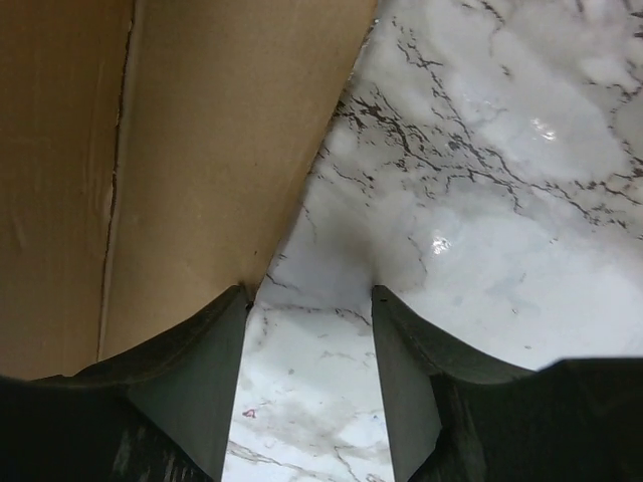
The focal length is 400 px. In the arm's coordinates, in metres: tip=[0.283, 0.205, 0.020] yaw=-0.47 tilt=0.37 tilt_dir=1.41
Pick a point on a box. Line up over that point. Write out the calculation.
Box: pixel (164, 123)
Spot straight below the gripper: (310, 285)
Error right in the picture ≈ -0.046 m
Error up in the picture ≈ 0.063 m
Picture right, in the arm's axes = (cos(yaw), sin(yaw)) = (cos(-0.47), sin(-0.47)) = (0.892, -0.453)
Picture up, in the arm's axes = (-sin(yaw), cos(yaw)) = (0.453, 0.892)
Move = error right × picture right + error up × picture up = -0.046 × (0.892, -0.453) + 0.063 × (0.453, 0.892) = (-0.012, 0.077) m
New position = tip + move = (0.283, 0.205) + (-0.012, 0.077) = (0.271, 0.282) m
Length of the move = √((-0.012)² + 0.077²) = 0.078 m
Already lined up (within 0.02 m)? 0.078 ≥ 0.02, so no
